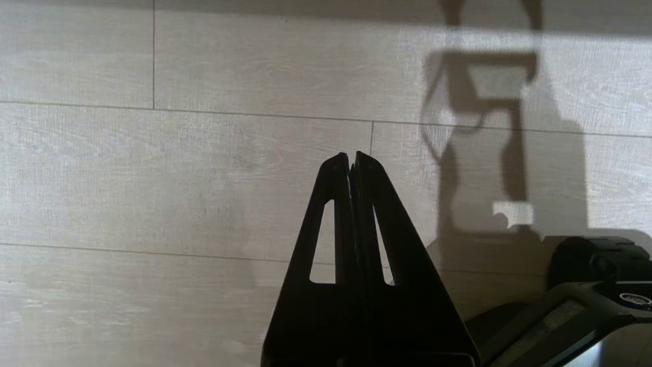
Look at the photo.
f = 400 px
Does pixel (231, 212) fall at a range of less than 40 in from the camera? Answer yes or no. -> Yes
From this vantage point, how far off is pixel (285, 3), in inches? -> Its depth is about 19.4 in.
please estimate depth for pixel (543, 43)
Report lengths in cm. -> Its depth is about 49.9 cm.
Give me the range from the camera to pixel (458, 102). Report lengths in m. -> 0.512 m, roughly.
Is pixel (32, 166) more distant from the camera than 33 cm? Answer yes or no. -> Yes
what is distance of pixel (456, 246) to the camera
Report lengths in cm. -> 54.3 cm from the camera.
